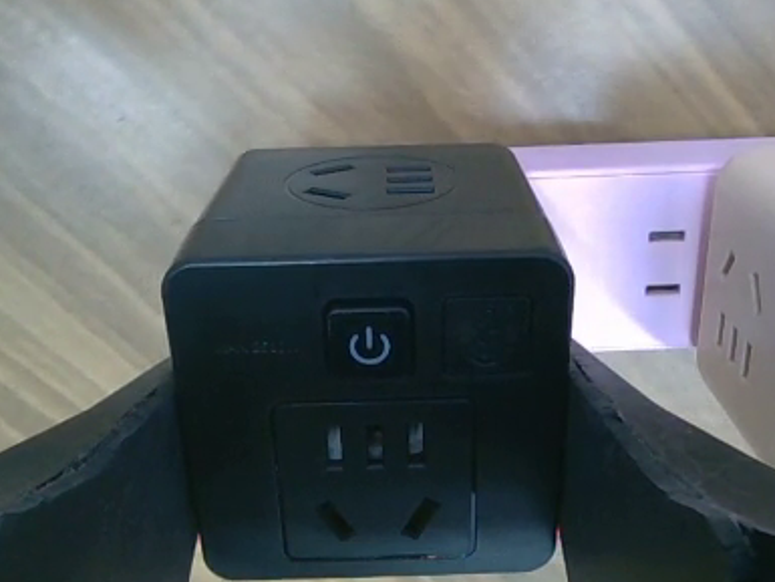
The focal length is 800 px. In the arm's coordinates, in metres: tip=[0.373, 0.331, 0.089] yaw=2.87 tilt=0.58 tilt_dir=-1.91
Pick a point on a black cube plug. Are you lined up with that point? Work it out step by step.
Black cube plug: pixel (367, 341)
Spot straight below the gripper: (382, 358)
Gap right in the image ≈ -0.002 m
Gap up in the image ≈ 0.018 m
Image right, in the arm's axes = (cos(yaw), sin(yaw)) = (cos(2.87), sin(2.87)) = (-0.963, 0.268)
Image up, in the arm's axes = (-sin(yaw), cos(yaw)) = (-0.268, -0.963)
Move = gap right · image right + gap up · image up = -0.002 · (-0.963, 0.268) + 0.018 · (-0.268, -0.963) = (-0.003, -0.018) m
New position = tip + move = (0.373, 0.331) + (-0.003, -0.018) = (0.370, 0.313) m
Distance to move = √((-0.003)² + (-0.018)²) = 0.018 m
Lined up (within 0.02 m)? 0.018 < 0.02, so yes
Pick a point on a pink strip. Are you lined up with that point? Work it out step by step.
Pink strip: pixel (649, 200)
Spot straight below the gripper: (382, 358)
Gap right in the image ≈ 0.061 m
Gap up in the image ≈ 0.021 m
Image right, in the arm's axes = (cos(yaw), sin(yaw)) = (cos(2.87), sin(2.87)) = (-0.963, 0.268)
Image up, in the arm's axes = (-sin(yaw), cos(yaw)) = (-0.268, -0.963)
Move = gap right · image right + gap up · image up = 0.061 · (-0.963, 0.268) + 0.021 · (-0.268, -0.963) = (-0.064, -0.004) m
New position = tip + move = (0.373, 0.331) + (-0.064, -0.004) = (0.309, 0.327) m
Distance to move = √((-0.064)² + (-0.004)²) = 0.064 m
Lined up (within 0.02 m)? 0.064 ≥ 0.02, so no
